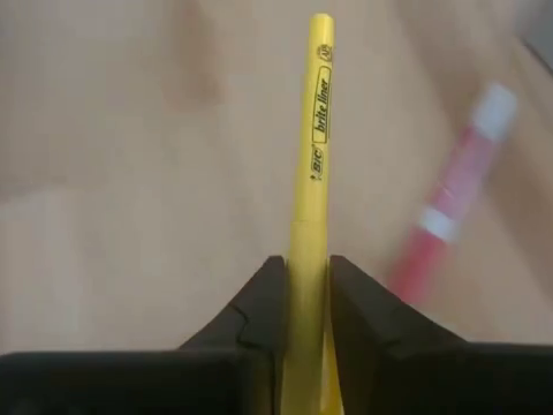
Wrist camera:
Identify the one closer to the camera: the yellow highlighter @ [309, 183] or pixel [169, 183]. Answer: The yellow highlighter @ [309, 183]
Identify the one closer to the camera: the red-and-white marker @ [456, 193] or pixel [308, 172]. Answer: Pixel [308, 172]
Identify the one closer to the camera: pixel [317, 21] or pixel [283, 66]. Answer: Pixel [317, 21]
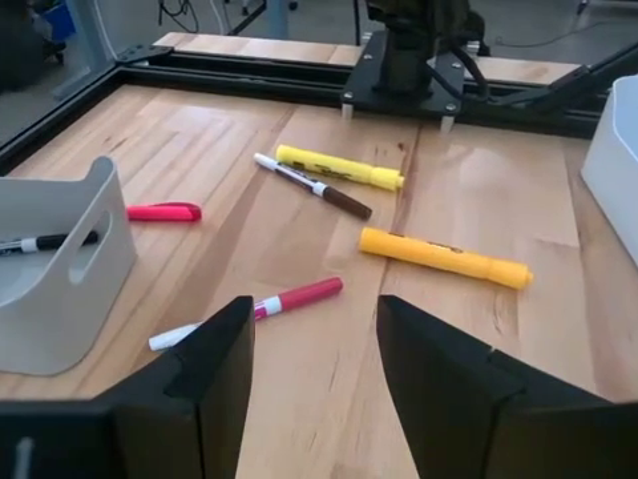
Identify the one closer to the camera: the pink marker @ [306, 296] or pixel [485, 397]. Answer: Pixel [485, 397]
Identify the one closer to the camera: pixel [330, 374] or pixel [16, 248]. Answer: Pixel [330, 374]
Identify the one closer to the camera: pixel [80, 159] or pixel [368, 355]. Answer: Pixel [368, 355]
